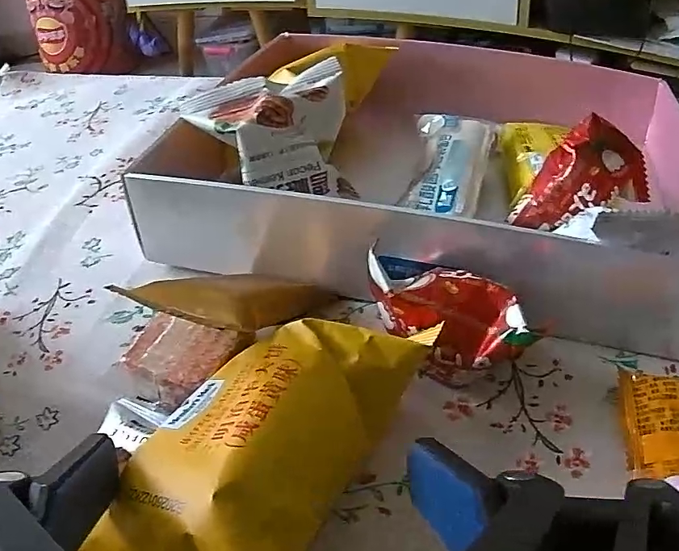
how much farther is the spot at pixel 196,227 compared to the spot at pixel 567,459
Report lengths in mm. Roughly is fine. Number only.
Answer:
61
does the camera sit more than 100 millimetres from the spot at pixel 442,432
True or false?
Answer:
True.
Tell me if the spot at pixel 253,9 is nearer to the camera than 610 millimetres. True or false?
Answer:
False.
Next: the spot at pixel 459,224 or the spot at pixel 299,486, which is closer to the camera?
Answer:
spot at pixel 299,486
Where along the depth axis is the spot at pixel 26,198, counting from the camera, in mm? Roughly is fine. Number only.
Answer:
325
